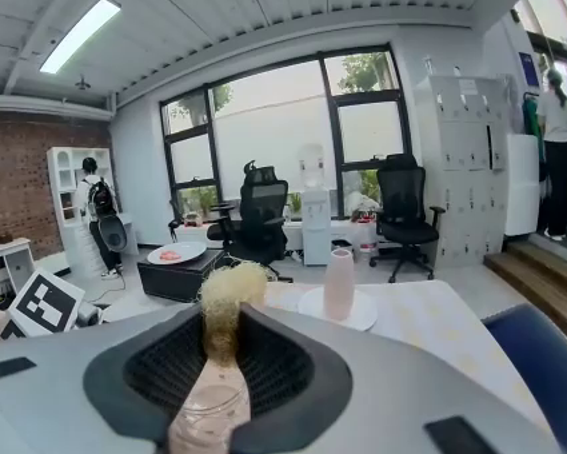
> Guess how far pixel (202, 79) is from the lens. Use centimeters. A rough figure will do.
approx. 220 cm
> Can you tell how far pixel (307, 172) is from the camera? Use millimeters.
approx. 2126 mm
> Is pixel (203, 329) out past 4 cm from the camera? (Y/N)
Y
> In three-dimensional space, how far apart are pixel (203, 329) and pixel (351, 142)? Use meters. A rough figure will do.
approx. 2.75 m
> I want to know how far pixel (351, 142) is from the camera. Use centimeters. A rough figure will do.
approx. 244 cm
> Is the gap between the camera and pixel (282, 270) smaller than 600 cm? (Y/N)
Y
